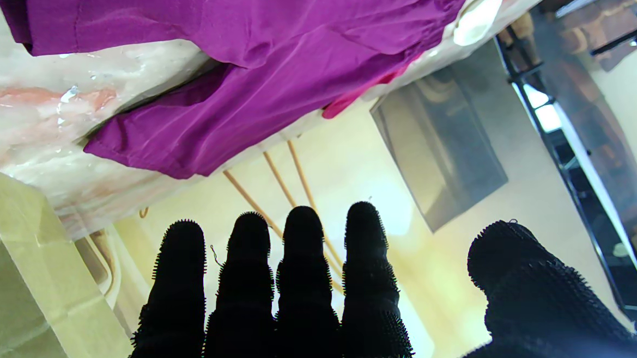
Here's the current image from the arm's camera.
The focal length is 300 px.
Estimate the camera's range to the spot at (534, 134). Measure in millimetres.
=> 1003 mm
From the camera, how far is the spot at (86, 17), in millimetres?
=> 99 mm
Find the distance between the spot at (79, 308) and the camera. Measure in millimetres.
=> 211 mm
